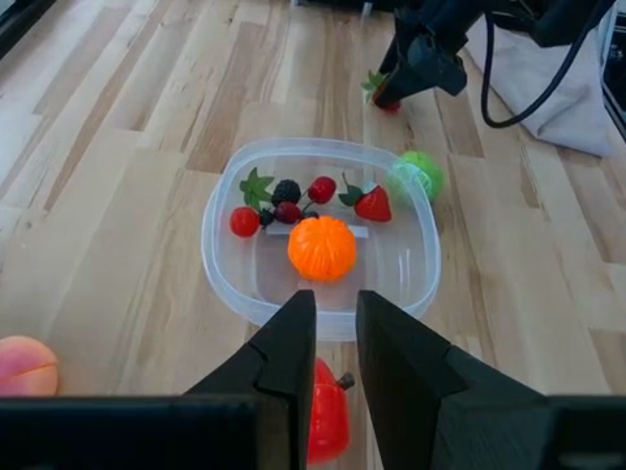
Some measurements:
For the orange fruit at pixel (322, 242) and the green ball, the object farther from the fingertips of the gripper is the green ball.
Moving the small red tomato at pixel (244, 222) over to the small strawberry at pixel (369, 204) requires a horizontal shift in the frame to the right.
